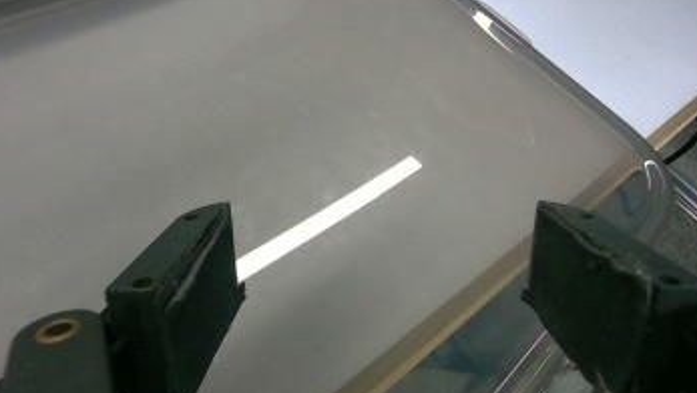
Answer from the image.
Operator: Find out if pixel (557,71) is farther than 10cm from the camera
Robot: yes
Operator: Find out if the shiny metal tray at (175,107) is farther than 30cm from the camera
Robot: no
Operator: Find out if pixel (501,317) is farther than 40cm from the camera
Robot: no
